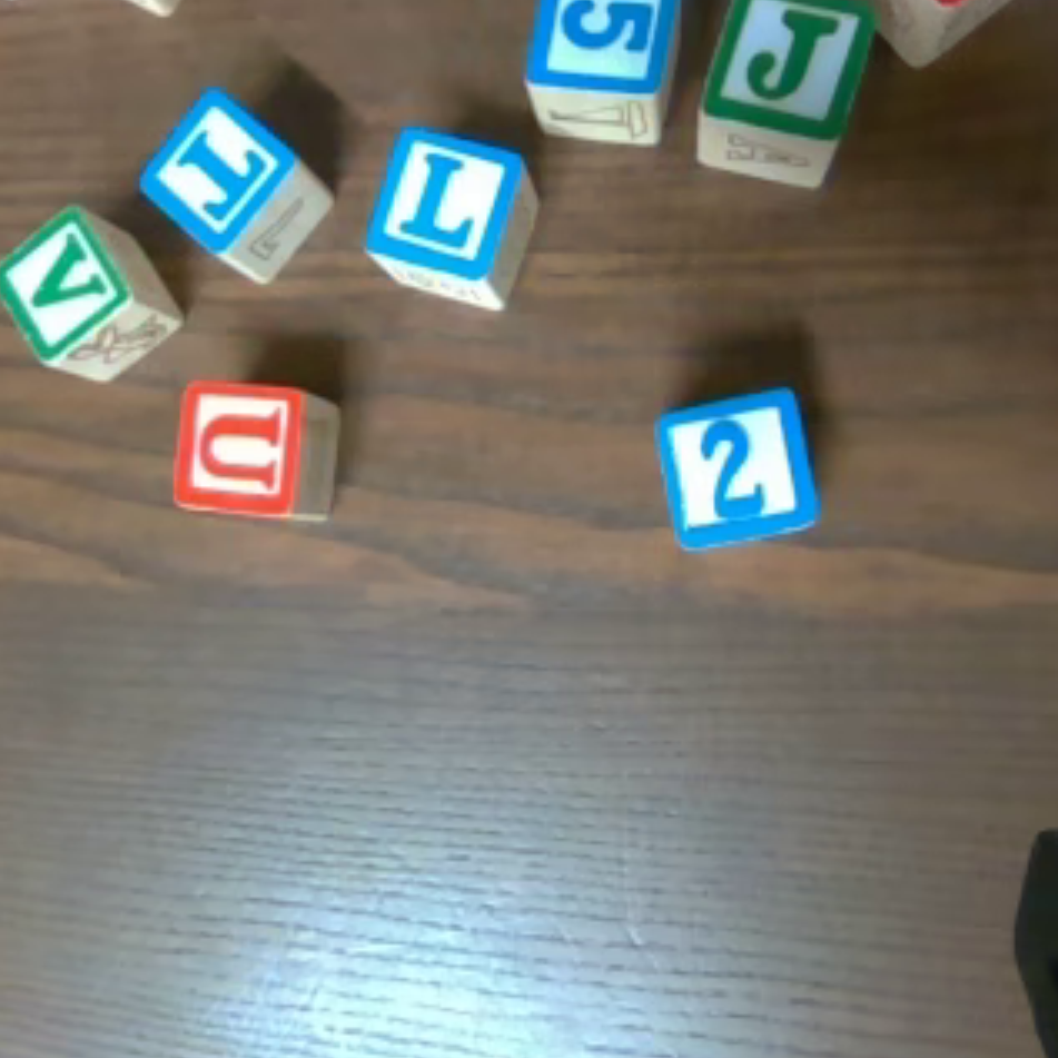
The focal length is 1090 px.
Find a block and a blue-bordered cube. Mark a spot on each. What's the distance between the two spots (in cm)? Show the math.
Block: pixel (779, 98), depth ~ 22.7 cm
Blue-bordered cube: pixel (235, 188), depth ~ 25.5 cm
Gap in the image plane ~ 12.0 cm
Depth gap = 25.5 - 22.7 = 2.8 cm
Distance = sqrt(gap in the image plane**2 + depth gap**2) = sqrt(12.0**2 + 2.8**2) = 12.3 cm
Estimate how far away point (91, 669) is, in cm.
29.7
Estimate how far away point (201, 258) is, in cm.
28.9
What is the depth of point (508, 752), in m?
0.27
